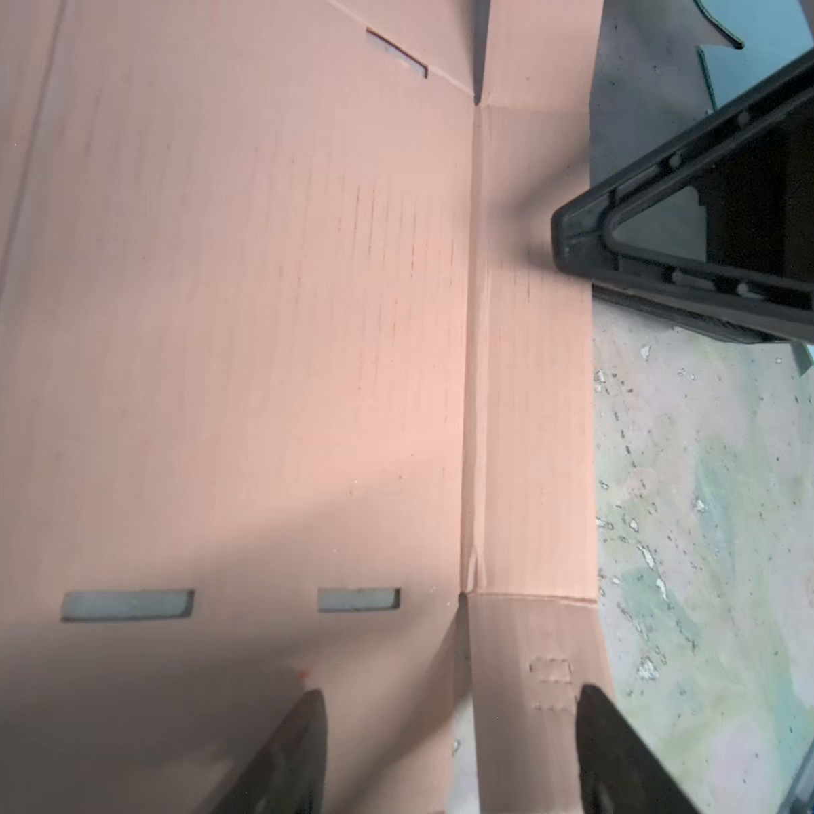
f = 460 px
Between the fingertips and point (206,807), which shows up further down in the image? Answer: point (206,807)
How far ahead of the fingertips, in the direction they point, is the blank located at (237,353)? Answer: around 38 mm
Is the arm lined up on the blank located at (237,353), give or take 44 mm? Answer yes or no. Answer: no
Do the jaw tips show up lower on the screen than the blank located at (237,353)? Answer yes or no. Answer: yes
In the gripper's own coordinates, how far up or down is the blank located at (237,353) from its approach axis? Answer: up 59 mm
